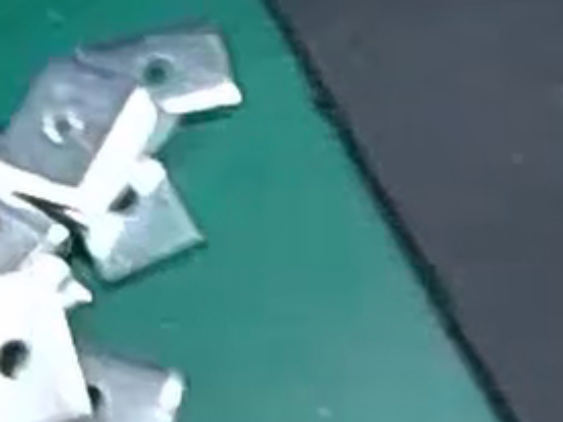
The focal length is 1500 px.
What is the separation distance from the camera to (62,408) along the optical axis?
25.3cm

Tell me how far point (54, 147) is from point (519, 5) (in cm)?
9.6

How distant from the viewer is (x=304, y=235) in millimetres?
278

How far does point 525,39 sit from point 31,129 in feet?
0.320

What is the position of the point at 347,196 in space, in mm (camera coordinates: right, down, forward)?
(12, -3, 282)

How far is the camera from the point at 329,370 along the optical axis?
26.9 centimetres

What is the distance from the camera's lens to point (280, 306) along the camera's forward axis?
27.3 cm

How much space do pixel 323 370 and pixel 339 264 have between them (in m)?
0.020

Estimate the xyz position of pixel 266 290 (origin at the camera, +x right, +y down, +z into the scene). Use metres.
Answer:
(-0.003, 0.014, 0.274)

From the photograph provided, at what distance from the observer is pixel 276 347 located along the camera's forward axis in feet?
0.887

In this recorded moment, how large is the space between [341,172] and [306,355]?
1.44 inches

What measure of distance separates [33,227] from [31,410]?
3.5cm

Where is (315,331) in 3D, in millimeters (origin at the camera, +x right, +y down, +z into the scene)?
(6, 22, 272)

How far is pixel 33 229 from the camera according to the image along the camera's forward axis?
0.268 meters

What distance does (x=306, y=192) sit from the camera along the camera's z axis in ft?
0.925

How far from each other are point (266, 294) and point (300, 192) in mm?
21

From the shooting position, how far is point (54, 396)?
0.253 meters

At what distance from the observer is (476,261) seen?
275mm

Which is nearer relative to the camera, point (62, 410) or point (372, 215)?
point (62, 410)
